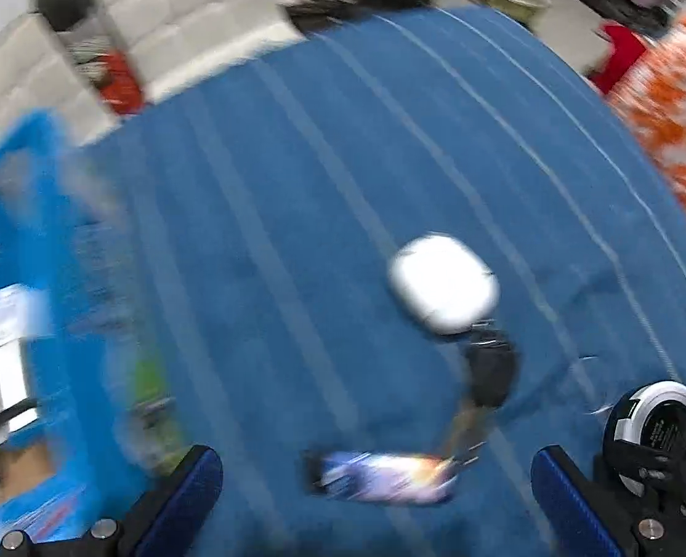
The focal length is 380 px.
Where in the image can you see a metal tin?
(6, 363)

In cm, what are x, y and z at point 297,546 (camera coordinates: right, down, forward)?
(-3.2, 16.2, 18.8)

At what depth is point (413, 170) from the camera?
263 millimetres

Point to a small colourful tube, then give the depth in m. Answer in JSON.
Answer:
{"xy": [382, 477], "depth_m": 0.193}

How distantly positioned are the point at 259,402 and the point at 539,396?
0.18m

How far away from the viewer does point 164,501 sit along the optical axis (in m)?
0.08

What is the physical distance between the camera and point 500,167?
0.26m

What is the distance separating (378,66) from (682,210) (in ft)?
0.99

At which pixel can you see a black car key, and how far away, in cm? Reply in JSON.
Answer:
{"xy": [489, 372], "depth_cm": 20.4}

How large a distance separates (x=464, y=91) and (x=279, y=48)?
7.30 inches

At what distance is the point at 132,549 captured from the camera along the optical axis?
0.06 metres

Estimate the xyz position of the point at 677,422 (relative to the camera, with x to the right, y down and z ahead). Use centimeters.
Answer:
(20.0, 7.7, 14.5)

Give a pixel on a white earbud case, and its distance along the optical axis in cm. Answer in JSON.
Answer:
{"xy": [443, 283], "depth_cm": 21.4}

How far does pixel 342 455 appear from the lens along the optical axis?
0.20 m

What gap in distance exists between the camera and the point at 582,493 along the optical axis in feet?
0.23

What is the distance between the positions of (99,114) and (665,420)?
44.76 inches

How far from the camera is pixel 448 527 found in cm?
18.2

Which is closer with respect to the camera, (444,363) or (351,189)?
(444,363)

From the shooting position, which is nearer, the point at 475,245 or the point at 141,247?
the point at 475,245

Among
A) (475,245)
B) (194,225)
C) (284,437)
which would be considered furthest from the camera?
(194,225)

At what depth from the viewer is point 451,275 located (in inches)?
8.54
